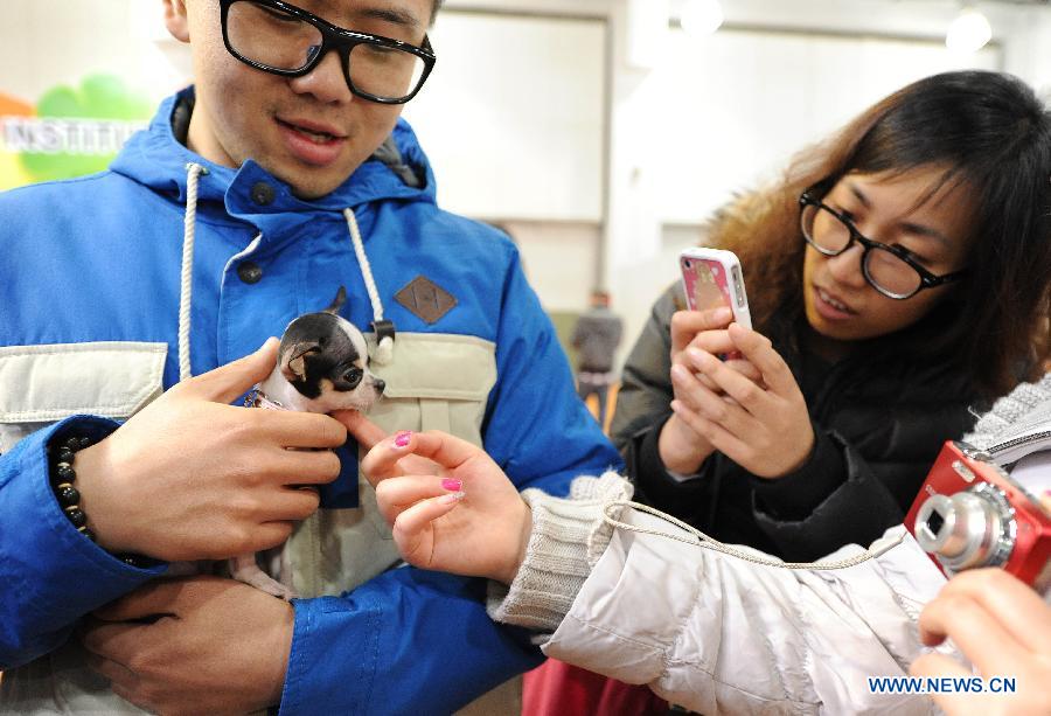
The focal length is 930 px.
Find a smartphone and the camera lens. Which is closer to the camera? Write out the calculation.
Smartphone: at (715, 282), depth: about 73.8 cm
Camera lens: at (967, 528), depth: about 47.7 cm
Comparison: 47.7 < 73.8
Closer: camera lens
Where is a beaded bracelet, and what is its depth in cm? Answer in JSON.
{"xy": [74, 495], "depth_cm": 54.1}
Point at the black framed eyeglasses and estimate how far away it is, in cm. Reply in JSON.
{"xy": [874, 255], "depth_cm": 80.9}
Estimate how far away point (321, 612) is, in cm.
59.2
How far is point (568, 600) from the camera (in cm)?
62.6
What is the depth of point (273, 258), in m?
0.651
